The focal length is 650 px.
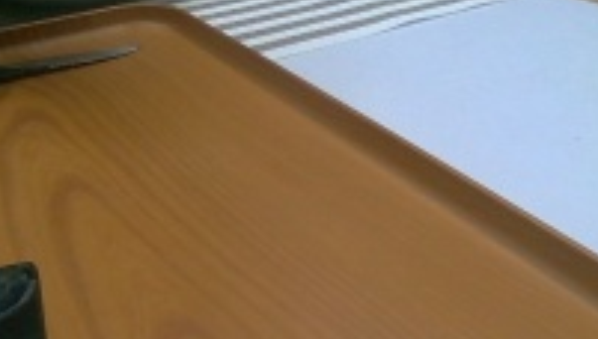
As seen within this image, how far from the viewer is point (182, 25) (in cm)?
41.1

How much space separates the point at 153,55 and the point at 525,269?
249 mm

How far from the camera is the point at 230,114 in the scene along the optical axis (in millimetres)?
319

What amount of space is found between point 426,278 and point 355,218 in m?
0.041

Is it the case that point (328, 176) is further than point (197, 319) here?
Yes

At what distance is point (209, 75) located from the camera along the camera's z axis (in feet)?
1.171

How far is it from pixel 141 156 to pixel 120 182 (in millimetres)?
22

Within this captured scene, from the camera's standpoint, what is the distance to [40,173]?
27.2cm

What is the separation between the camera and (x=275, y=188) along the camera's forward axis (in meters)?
0.264

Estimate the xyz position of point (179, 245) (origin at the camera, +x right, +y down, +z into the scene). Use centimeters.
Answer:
(-4.3, 2.8, 23.3)

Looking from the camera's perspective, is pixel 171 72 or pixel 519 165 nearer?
pixel 519 165

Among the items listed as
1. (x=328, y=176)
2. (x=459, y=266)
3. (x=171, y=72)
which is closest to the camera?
(x=459, y=266)

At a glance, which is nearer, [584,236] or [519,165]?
[584,236]

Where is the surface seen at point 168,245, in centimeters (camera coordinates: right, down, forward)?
(-4.7, 2.8, 23.3)

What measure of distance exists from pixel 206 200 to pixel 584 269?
14.0cm

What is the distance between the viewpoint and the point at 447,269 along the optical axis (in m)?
0.222

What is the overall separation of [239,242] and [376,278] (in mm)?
52

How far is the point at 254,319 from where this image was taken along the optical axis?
200 mm

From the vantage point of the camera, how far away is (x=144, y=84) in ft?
1.144

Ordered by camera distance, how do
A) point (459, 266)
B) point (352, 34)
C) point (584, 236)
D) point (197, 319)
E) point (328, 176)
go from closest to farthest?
point (197, 319) → point (459, 266) → point (584, 236) → point (328, 176) → point (352, 34)

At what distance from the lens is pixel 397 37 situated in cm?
42.3

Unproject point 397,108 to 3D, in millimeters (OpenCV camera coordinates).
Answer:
(50, -30, 337)

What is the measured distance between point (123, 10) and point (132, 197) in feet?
0.656
